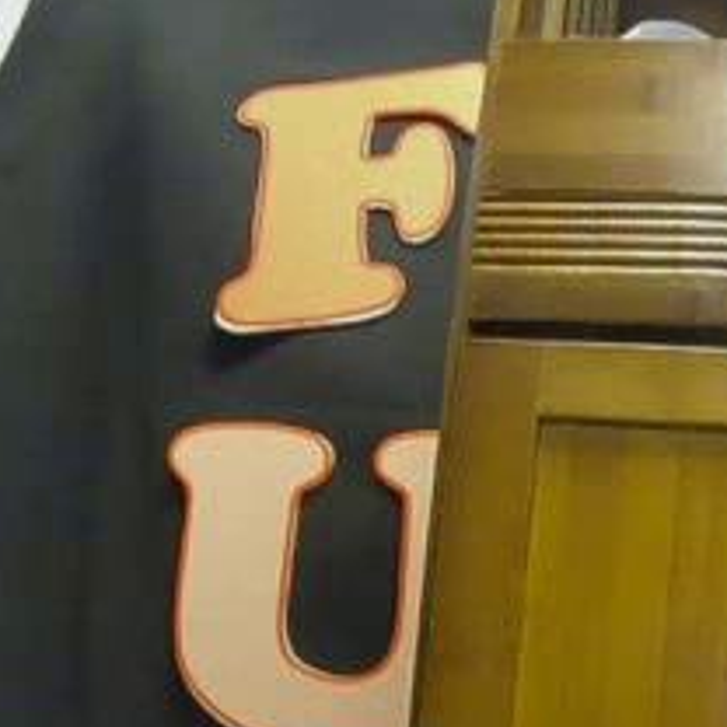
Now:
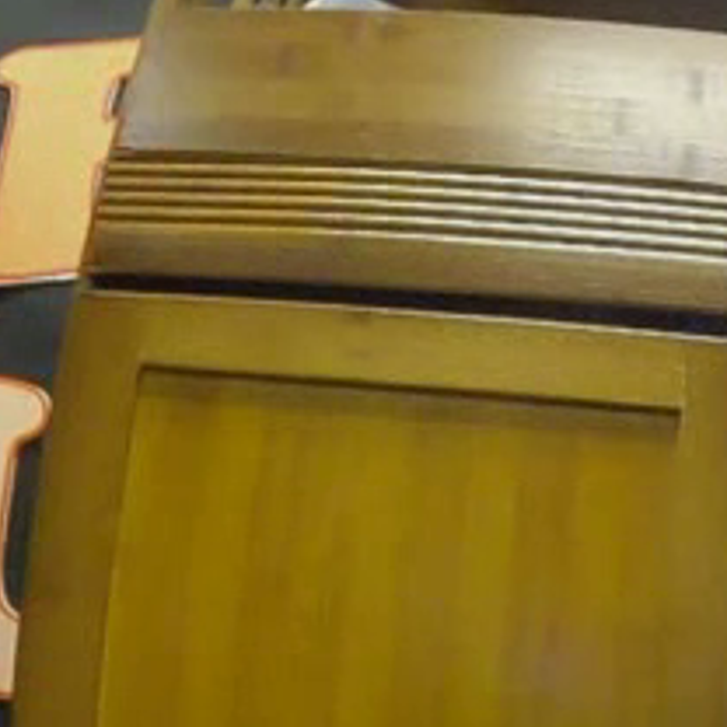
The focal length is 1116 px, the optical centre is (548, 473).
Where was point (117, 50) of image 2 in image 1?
[373, 88]
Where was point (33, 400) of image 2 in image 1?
[320, 448]
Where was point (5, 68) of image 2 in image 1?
[252, 109]
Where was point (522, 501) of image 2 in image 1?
out of view
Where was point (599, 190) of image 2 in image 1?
out of view
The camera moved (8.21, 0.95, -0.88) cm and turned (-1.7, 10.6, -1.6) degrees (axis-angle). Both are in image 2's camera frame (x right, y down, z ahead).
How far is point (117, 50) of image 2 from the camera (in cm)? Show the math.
In image 1: (373, 88)
Lens distortion: too large to triangulate
Depth by eye ≈ 98.2 cm
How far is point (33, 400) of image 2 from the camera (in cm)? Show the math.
In image 1: (320, 448)
Lens distortion: too large to triangulate
Depth by eye ≈ 91.2 cm
